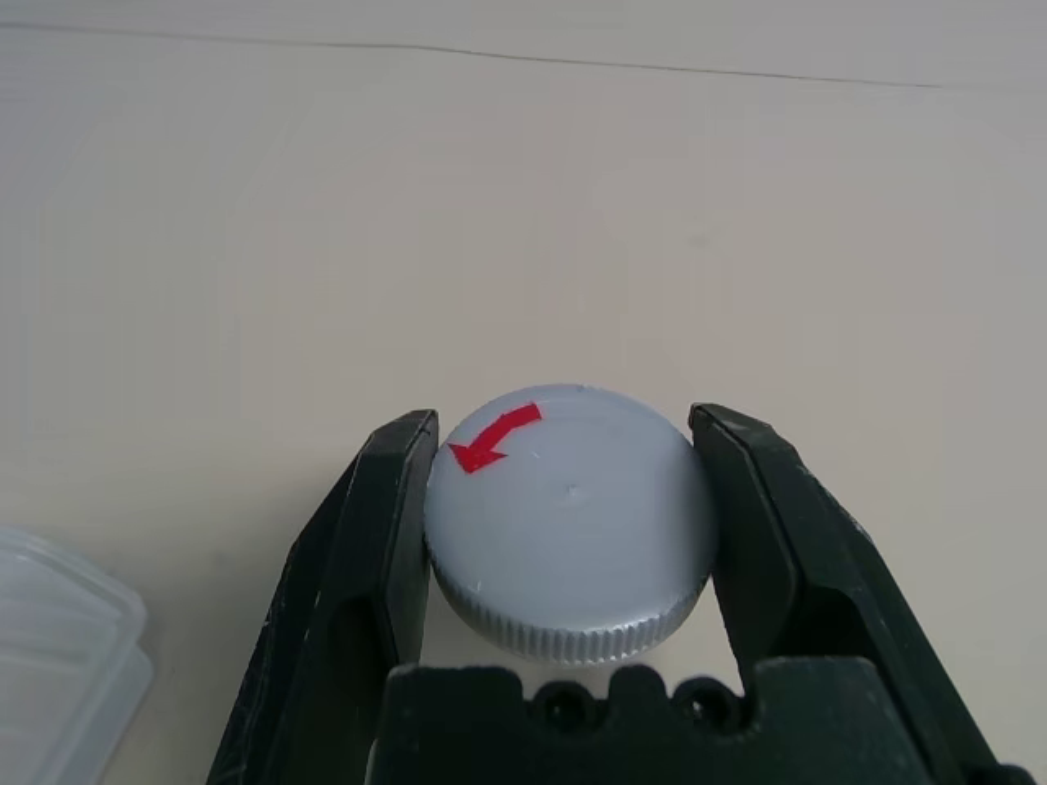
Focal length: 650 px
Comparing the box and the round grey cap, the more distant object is the box.
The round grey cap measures 1.9 inches across.
